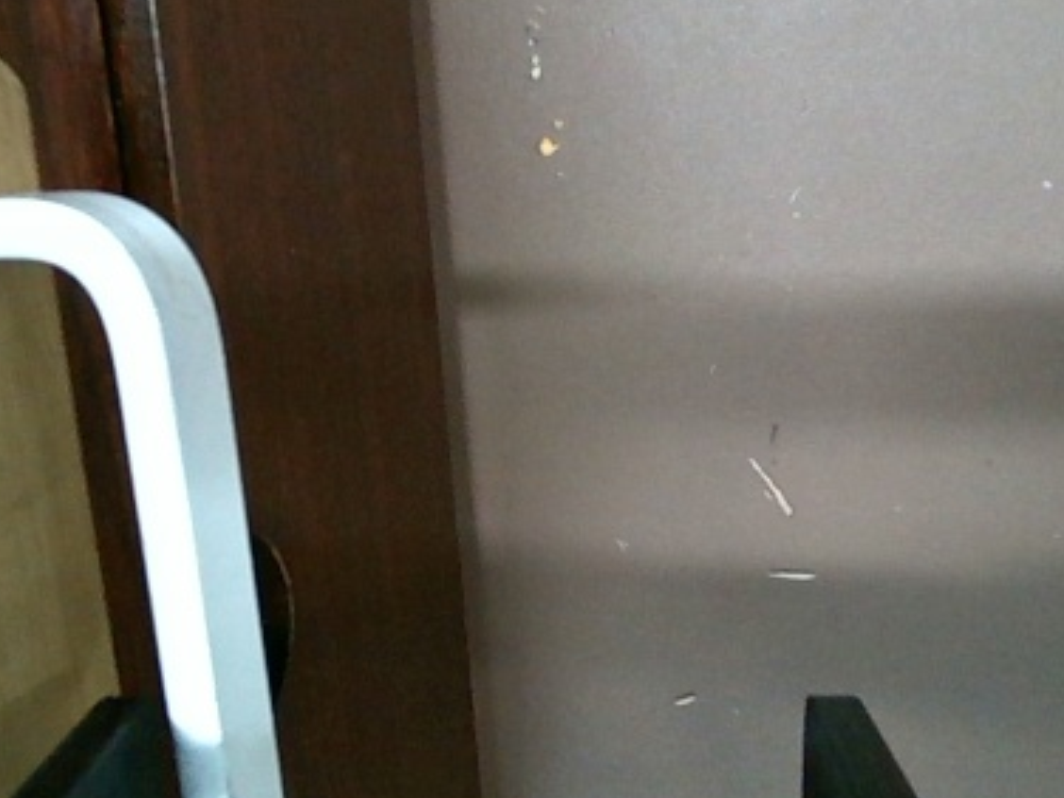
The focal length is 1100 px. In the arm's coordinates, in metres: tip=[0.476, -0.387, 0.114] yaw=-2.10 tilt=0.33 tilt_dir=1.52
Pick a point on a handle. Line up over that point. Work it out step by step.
Handle: pixel (191, 556)
Spot straight below the gripper: (650, 444)
Gap right in the picture ≈ -0.026 m
Gap up in the picture ≈ 0.038 m (measured in the arm's xy plane; from this camera angle, the point appears below the landing spot)
Picture right, in the arm's axes = (cos(yaw), sin(yaw)) = (cos(-2.10), sin(-2.10)) = (-0.505, -0.863)
Picture up, in the arm's axes = (-sin(yaw), cos(yaw)) = (0.863, -0.505)
Move = gap right × picture right + gap up × picture up = -0.026 × (-0.505, -0.863) + 0.038 × (0.863, -0.505) = (0.046, 0.003) m
New position = tip + move = (0.476, -0.387) + (0.046, 0.003) = (0.522, -0.384) m
Distance to move = √(0.046² + 0.003²) = 0.046 m
Lined up before moving (within 0.02 m)? 0.046 ≥ 0.02, so no
